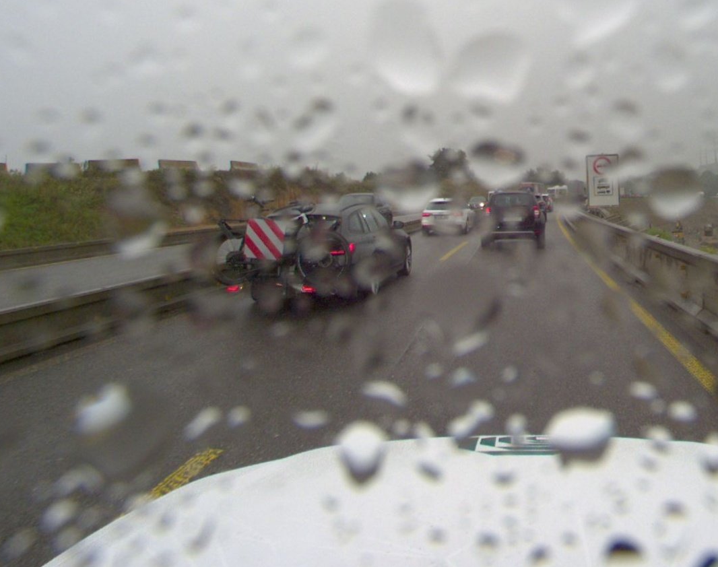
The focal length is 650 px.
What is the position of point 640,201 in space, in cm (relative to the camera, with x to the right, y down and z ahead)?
(1075, -298, 2306)

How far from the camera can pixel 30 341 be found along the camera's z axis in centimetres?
770

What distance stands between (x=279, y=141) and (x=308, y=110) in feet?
1.72

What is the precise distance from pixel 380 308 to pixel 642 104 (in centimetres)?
1862

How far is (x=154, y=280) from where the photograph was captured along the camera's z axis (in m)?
8.42

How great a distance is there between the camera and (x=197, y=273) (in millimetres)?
8434

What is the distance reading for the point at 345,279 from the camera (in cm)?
854

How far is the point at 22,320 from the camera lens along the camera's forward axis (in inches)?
298

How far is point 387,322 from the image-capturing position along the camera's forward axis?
8.36 m

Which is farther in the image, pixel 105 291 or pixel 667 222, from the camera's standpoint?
pixel 667 222

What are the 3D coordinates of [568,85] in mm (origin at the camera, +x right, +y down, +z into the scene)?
(8037, -7388, 23184)

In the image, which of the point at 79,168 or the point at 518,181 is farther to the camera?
the point at 79,168

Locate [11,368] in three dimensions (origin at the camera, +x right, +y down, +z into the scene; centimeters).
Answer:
(-317, 73, 732)

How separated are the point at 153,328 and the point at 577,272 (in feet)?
62.3

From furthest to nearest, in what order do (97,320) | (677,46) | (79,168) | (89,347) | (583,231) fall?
(79,168) → (677,46) → (583,231) → (97,320) → (89,347)

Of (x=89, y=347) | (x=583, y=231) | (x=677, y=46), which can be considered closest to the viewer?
(x=89, y=347)

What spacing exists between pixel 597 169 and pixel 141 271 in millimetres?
19534

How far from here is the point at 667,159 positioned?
2237 centimetres

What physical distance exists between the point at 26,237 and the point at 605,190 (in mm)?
21897

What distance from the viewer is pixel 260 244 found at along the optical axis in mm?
8436

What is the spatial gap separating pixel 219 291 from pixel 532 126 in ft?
60.4

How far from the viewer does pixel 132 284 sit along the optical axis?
8.44m
